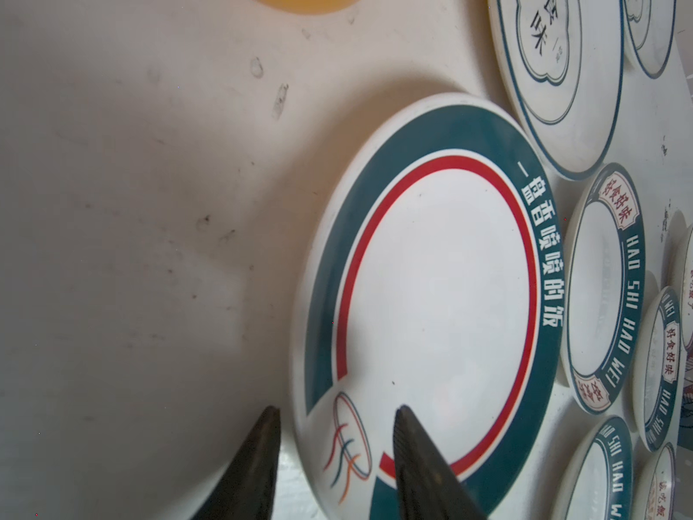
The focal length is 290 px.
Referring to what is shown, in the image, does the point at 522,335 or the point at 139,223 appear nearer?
the point at 139,223

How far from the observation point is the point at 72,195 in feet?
0.215

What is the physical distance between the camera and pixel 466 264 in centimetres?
14.6

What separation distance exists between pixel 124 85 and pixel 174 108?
0.037 feet

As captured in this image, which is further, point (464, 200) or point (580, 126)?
point (580, 126)

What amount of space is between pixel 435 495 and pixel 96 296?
0.089 m

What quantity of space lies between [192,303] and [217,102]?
0.055 meters

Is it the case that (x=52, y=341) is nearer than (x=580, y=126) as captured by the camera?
Yes

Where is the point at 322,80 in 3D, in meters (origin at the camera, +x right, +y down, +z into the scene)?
(-0.008, -0.058, 0.101)

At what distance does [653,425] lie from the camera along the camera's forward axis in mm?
379

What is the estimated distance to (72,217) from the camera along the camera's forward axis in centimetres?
6.6

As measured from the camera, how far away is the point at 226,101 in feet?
0.274

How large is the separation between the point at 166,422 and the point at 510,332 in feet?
0.555

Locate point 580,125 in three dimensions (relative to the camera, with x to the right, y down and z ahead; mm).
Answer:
(170, -92, 217)

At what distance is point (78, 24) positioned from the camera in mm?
64

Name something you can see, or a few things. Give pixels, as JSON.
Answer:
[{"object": "red ring", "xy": [439, 293]}]

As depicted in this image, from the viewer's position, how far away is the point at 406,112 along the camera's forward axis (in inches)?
3.99

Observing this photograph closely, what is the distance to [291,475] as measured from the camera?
10.3cm
